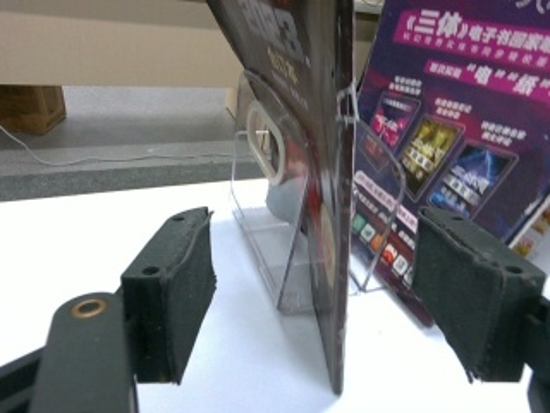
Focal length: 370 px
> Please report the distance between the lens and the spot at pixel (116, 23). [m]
The spot at pixel (116, 23) has a depth from the camera of 1.304 m.
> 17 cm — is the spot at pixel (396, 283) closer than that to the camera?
No.
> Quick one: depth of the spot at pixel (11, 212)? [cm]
The spot at pixel (11, 212) is at a depth of 34.3 cm.
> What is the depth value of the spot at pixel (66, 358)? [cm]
The spot at pixel (66, 358) lies at roughly 5.4 cm from the camera.
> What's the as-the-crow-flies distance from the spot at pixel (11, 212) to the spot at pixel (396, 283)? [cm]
The spot at pixel (11, 212) and the spot at pixel (396, 283) sit about 35.2 cm from each other.
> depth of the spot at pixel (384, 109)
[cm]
Seen from the camera, the spot at pixel (384, 109) lies at a depth of 34.6 cm.
